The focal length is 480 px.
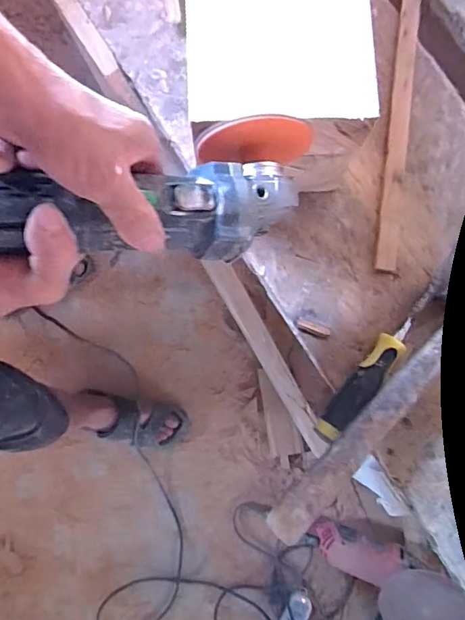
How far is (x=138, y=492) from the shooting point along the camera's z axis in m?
1.108

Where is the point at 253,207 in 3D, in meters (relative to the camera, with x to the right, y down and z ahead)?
(0.016, -0.077, 0.363)

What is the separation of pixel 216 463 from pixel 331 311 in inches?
28.84

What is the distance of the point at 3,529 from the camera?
111.8 centimetres

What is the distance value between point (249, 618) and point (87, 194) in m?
1.134

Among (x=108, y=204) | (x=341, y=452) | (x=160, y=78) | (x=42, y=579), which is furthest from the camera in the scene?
(x=42, y=579)

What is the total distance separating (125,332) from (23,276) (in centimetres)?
88.9

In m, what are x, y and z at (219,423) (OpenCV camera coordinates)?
(-0.032, 0.271, 1.152)

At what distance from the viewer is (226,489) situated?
1.122 m

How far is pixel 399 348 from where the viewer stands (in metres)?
0.475

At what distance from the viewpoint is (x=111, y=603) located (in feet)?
3.503

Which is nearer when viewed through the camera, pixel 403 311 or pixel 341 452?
pixel 341 452

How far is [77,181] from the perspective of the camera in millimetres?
296

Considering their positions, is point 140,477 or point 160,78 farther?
point 140,477

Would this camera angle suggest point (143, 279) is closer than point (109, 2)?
No

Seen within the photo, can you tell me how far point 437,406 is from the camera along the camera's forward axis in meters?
0.495

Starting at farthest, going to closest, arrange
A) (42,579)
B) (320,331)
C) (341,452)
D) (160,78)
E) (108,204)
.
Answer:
(42,579), (160,78), (320,331), (341,452), (108,204)

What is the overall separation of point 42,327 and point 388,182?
947 millimetres

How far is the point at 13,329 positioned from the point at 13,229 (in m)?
0.973

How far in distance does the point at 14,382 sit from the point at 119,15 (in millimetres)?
476

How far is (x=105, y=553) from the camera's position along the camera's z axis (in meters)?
1.104

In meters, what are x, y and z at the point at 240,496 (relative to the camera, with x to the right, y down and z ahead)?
(0.020, 0.434, 1.117)

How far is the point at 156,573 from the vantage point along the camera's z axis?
1072 mm
